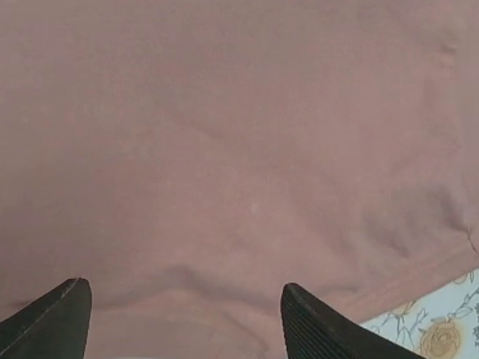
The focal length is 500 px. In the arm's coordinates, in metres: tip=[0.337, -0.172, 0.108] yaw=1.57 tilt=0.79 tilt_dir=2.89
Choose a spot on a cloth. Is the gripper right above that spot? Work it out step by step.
Cloth: pixel (194, 117)
Where the gripper would land: (137, 245)
Gap right in the picture ≈ 0.027 m
Gap up in the picture ≈ 0.060 m
Picture right, in the arm's axes = (cos(yaw), sin(yaw)) = (cos(1.57), sin(1.57)) = (0.001, 1.000)
Picture up, in the arm's axes = (-sin(yaw), cos(yaw)) = (-1.000, 0.001)
Move = gap right × picture right + gap up × picture up = 0.027 × (0.001, 1.000) + 0.060 × (-1.000, 0.001) = (-0.060, 0.027) m
Target = tip + move = (0.337, -0.172) + (-0.060, 0.027) = (0.277, -0.145) m
Distance to move = √((-0.060)² + 0.027²) = 0.066 m
Lined up (within 0.02 m)? 0.066 ≥ 0.02, so no
